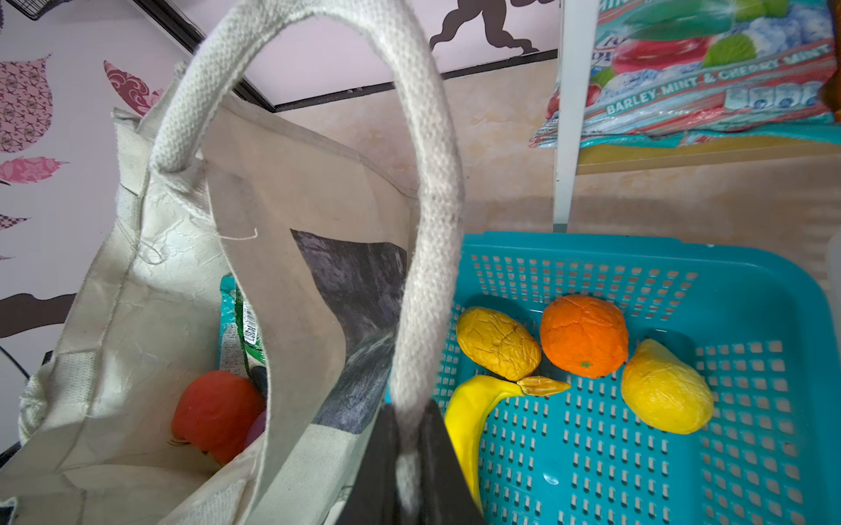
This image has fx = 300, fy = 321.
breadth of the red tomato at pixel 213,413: 7.1 cm.
